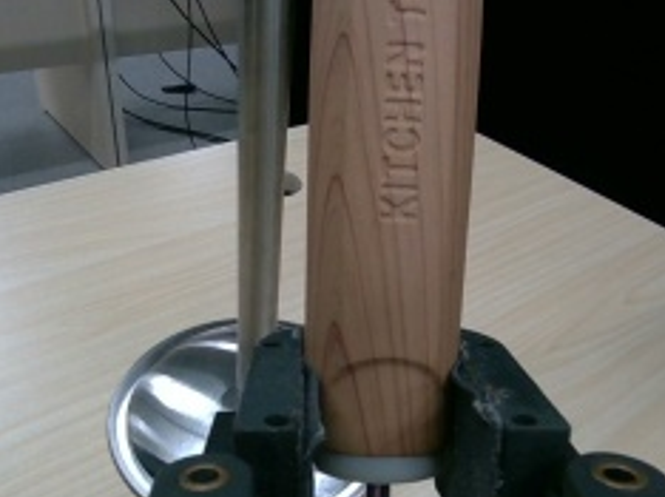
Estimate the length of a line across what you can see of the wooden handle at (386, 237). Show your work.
Physical size ≈ 2.4 cm
Opposite edges: (306, 235), (466, 239)
Size in pixels = sqrt((466 - 306)^2 + (239 - 235)^2) = 160 px
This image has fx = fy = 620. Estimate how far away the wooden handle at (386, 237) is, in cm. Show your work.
Distance from the camera = focal length * physical size / size in pixels = 620 * 2.4 / 160 = 9.3 cm
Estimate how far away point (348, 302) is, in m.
0.092
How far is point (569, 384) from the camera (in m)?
0.380
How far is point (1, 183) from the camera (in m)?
1.810
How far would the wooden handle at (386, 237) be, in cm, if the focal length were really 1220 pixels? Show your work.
Distance from the camera = focal length * physical size / size in pixels = 1220 * 2.4 / 160 = 18.3 cm
